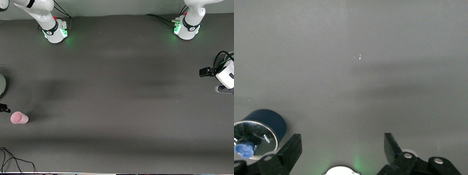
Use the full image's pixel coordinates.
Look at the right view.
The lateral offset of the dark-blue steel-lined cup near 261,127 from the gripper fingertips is 29.7 centimeters left.
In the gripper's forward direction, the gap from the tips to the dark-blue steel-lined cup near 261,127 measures 30.4 centimeters.
